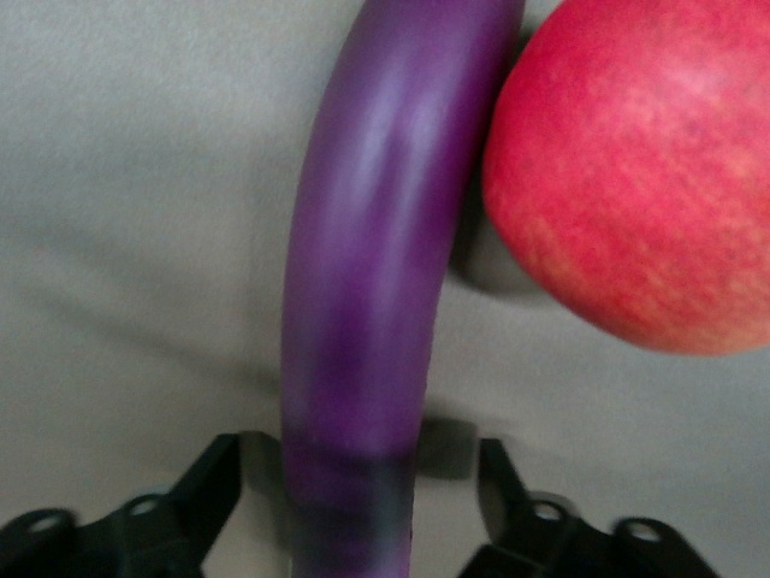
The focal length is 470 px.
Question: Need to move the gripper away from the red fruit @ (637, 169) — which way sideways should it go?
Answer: Left.

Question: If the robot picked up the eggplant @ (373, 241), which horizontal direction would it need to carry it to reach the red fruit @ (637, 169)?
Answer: Right.

